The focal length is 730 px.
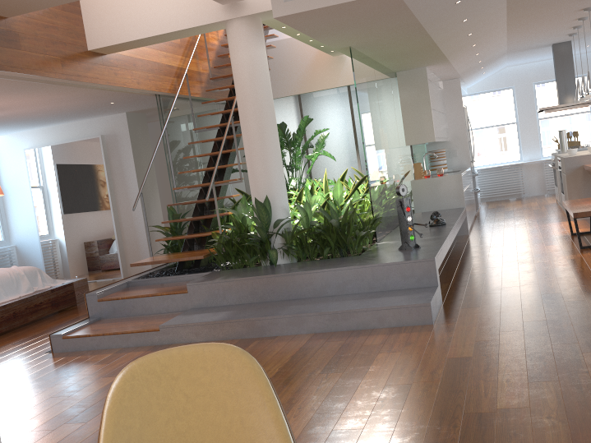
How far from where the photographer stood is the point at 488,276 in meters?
6.50

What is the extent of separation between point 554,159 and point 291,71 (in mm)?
4334

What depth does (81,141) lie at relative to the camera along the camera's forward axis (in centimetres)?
1053

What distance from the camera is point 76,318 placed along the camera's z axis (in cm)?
751

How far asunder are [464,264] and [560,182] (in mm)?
3994

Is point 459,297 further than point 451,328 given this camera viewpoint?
Yes

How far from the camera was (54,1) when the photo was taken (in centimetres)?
552

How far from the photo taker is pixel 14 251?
36.5 feet

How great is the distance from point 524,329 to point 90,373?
9.56ft

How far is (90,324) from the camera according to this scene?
6262mm

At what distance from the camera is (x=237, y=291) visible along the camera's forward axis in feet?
19.8

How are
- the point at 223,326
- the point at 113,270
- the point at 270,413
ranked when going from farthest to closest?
the point at 113,270 → the point at 223,326 → the point at 270,413

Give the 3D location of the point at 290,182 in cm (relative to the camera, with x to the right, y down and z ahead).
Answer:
(-6, -49, 933)

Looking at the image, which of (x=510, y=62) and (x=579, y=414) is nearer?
(x=579, y=414)

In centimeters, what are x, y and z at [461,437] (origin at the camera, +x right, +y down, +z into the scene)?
(68, 89, 299)

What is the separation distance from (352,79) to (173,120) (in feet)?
9.90

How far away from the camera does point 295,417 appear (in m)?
3.53

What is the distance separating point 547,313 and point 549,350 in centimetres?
88

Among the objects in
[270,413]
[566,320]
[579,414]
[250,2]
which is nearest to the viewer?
[270,413]

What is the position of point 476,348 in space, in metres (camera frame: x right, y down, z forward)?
(1.06, 0.75, 4.28)

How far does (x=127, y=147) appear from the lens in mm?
10448

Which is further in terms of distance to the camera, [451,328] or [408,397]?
[451,328]

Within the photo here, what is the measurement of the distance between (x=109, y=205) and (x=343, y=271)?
223 inches
